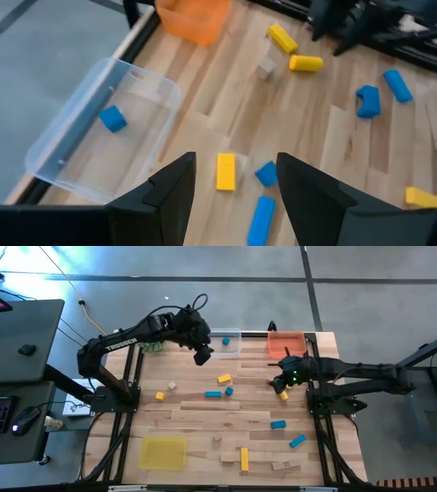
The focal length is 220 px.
**Question:** Which way and how far, on each of its three axes, should the hand travel to reach the yellow block at 225,170? Reply in plain English.
**Answer:** 0.1 cm left, 14.1 cm down and 22.4 cm forward.

